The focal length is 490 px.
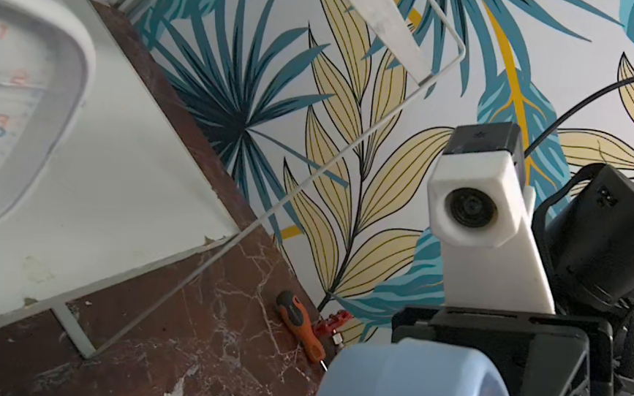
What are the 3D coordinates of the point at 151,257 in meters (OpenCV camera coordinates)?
(-0.086, 0.031, 0.275)

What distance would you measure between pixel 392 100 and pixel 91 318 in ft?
1.656

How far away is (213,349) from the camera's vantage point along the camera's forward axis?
0.532 m

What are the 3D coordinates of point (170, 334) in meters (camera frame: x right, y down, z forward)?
(-0.139, 0.127, 0.499)

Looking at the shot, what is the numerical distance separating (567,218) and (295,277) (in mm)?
559

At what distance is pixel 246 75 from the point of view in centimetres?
83.8

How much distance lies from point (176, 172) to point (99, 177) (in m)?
0.070

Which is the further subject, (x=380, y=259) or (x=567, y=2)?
(x=380, y=259)

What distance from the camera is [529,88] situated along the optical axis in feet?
2.272

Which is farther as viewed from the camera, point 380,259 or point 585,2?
point 380,259

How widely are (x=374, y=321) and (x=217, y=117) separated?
416 mm

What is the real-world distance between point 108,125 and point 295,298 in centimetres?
40.8

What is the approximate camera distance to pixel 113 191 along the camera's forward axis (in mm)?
283

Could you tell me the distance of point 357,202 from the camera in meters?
0.793

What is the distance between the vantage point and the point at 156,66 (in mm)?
834

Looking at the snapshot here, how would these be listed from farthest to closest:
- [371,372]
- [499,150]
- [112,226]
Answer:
[112,226] → [499,150] → [371,372]

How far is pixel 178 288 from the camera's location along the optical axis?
0.539 m

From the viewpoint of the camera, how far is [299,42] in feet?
2.634

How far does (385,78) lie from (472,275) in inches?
23.20

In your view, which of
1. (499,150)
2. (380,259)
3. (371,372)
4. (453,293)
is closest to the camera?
(371,372)

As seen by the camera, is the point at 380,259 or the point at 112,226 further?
the point at 380,259

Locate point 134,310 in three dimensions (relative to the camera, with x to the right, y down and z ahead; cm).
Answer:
(-16.7, 9.9, 48.1)

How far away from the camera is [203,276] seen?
1.953 feet
